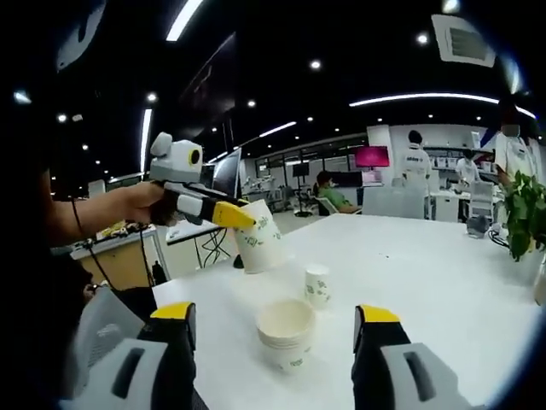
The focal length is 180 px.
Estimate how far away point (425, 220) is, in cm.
79.0
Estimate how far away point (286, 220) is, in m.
4.399
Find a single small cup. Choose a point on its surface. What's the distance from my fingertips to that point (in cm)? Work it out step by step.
Where the fingertips would meet: pixel (288, 292), depth ≈ 12.8 cm
Single small cup: pixel (317, 284), depth ≈ 33.0 cm
Ahead = object depth − fingertip depth = 33.0 − 12.8 = 20.2 cm
Right of the fingertips ≈ 7.5 cm
Down from the fingertips ≈ 7.3 cm
Total distance = √(ahead² + right² + down²) = √(20.2² + 7.5² + 7.3²) = 22.8 cm
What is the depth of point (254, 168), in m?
5.574
